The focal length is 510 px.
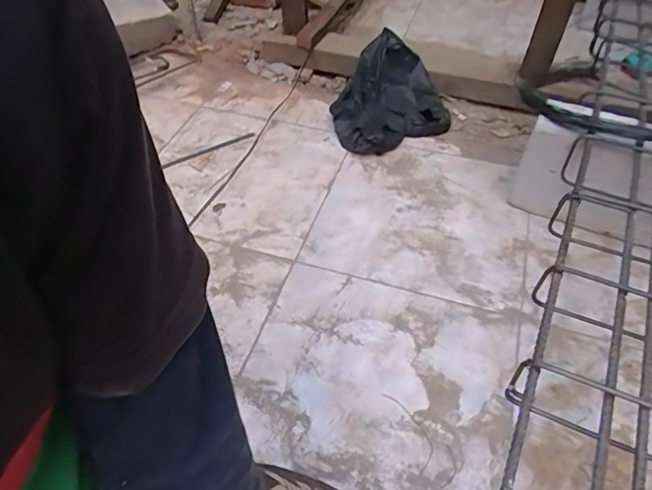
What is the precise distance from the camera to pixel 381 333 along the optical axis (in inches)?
32.96

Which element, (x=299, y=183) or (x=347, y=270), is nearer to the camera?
(x=347, y=270)

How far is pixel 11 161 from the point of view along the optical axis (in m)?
0.173

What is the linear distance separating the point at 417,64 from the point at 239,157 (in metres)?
0.504

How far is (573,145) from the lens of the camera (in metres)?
0.846

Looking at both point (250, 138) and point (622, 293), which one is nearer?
point (622, 293)

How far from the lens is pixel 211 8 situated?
1779 mm

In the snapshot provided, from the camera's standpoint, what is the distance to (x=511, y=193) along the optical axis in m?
1.048

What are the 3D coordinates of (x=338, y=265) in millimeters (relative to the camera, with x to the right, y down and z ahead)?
(22, 38, 926)

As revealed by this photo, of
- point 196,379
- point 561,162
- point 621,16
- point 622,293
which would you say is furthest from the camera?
point 621,16

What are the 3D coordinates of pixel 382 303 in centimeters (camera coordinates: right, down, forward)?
(9.6, 10.0, 86.9)

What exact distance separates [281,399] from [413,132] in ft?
2.345

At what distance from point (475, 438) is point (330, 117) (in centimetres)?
80.7

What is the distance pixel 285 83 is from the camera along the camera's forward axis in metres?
1.397

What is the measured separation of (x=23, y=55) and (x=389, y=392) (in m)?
0.687

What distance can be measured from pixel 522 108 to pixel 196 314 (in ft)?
3.786

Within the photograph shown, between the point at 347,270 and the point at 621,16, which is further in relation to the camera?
the point at 621,16

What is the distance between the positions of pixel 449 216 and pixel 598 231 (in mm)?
271

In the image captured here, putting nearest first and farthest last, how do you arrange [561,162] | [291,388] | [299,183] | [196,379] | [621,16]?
[196,379], [291,388], [561,162], [299,183], [621,16]

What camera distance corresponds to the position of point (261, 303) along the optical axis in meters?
0.875

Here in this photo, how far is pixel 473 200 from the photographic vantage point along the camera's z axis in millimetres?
1054

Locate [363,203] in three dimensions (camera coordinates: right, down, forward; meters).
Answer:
(0.075, -0.085, 1.037)

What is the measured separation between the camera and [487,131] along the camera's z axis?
1245 mm
